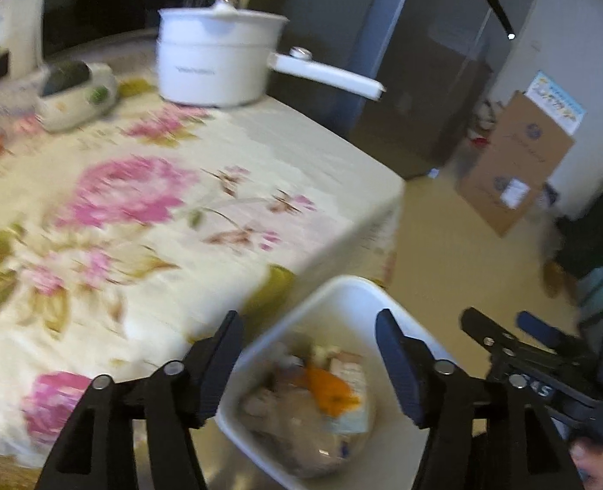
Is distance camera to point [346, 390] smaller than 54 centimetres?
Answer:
Yep.
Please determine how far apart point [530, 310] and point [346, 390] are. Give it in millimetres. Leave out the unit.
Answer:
947
